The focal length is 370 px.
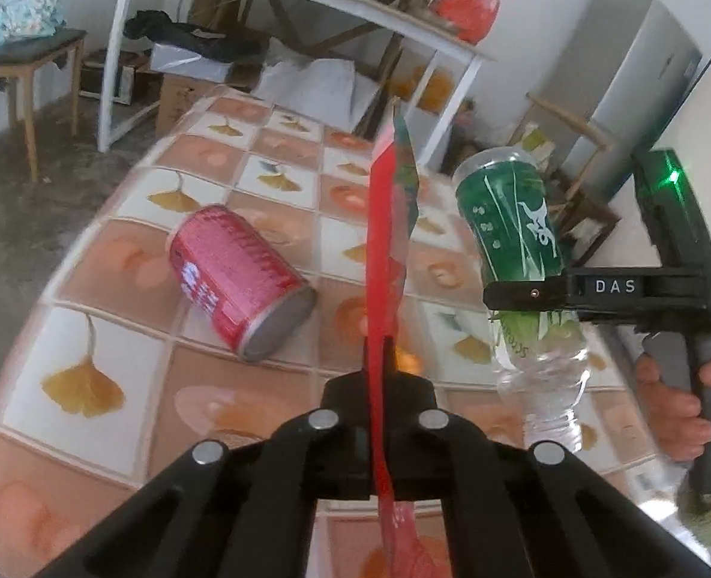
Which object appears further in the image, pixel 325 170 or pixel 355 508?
pixel 325 170

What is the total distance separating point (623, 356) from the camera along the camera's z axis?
1434 mm

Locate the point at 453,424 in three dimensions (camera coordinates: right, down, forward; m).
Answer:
(0.022, 0.031, 0.078)

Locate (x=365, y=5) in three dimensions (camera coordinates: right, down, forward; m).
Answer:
(0.016, -0.746, 0.764)

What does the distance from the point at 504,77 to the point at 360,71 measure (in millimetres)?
1131

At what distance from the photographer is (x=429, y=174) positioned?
605mm

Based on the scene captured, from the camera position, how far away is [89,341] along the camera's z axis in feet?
0.596

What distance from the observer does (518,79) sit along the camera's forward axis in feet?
6.624

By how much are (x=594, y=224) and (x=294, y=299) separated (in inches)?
69.56

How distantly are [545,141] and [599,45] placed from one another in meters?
0.759

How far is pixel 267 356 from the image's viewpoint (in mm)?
238

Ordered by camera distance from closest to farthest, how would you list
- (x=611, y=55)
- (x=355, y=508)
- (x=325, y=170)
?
(x=355, y=508), (x=325, y=170), (x=611, y=55)

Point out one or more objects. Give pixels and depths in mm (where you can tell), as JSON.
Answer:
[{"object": "wooden chair", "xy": [18, 56]}, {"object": "green-labelled plastic bottle", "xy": [516, 236], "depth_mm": 200}, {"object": "red can", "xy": [240, 284], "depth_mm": 199}, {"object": "red bag", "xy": [387, 248]}]

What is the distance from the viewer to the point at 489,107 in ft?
7.160

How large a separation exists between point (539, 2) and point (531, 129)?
91.2 cm

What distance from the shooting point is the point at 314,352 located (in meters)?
0.258

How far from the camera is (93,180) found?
0.932m

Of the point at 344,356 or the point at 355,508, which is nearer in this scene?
the point at 355,508
